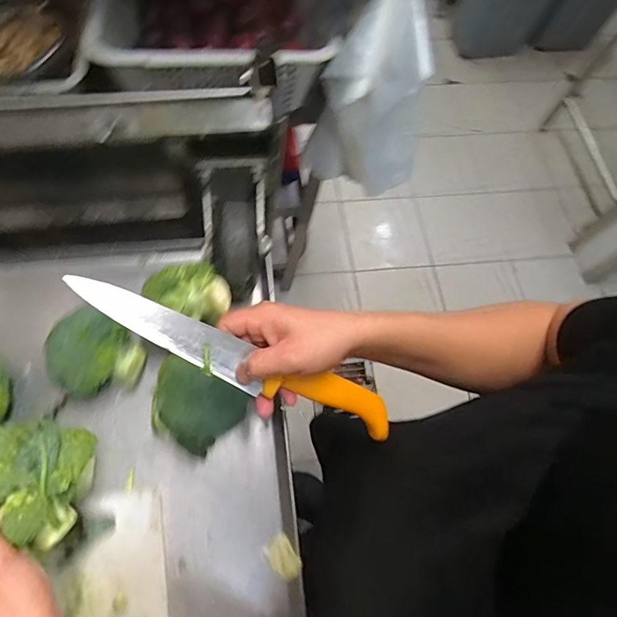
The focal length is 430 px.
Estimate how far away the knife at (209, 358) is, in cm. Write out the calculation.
Edges: (75, 293), (389, 421)
Physical size parallel to the image plane ≈ 30.9 cm
Size in pixels = sqrt((389 - 75)^2 + (421 - 293)^2) = 339 px
Depth = focal length * physical size / size in pixels = 430 * 30.9 / 339 = 39.2 cm
